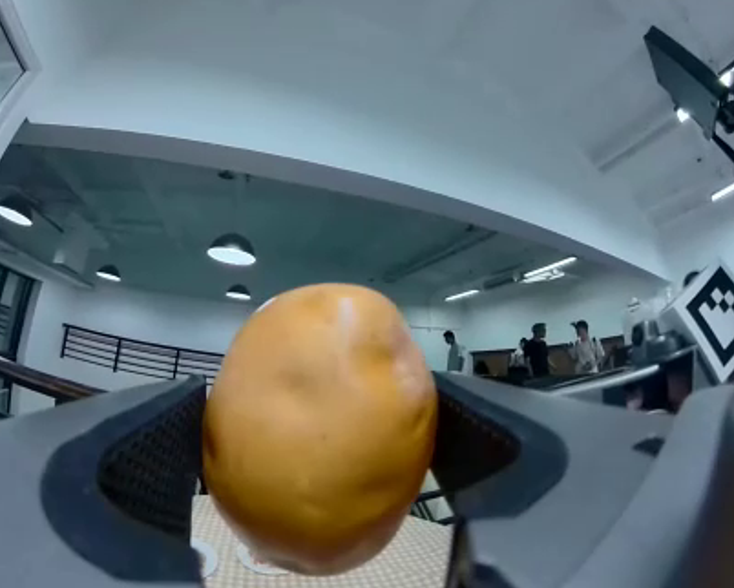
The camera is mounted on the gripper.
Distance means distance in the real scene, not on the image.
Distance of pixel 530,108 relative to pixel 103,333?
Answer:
About 29.2 ft, straight-line.
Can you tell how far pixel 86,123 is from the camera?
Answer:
I'd estimate 2.5 ft.
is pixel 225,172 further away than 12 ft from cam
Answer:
No.
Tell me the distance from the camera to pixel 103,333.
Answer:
Pixel 103,333 sits about 15.7 ft away.
